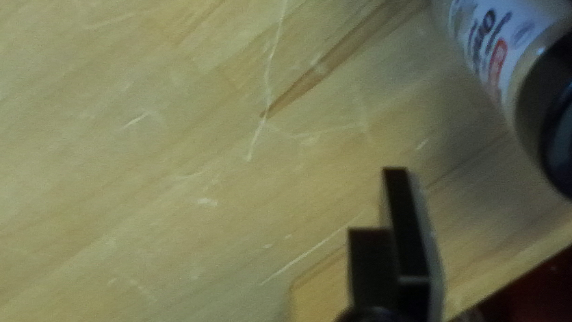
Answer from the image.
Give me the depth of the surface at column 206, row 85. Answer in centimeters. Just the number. 26.8
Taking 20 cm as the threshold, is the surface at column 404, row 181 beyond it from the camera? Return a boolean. False
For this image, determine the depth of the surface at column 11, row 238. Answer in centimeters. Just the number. 29.6
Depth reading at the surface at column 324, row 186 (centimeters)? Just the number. 29.4
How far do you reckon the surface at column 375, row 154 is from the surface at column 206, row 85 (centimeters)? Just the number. 7.3
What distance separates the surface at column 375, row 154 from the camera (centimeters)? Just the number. 28.8
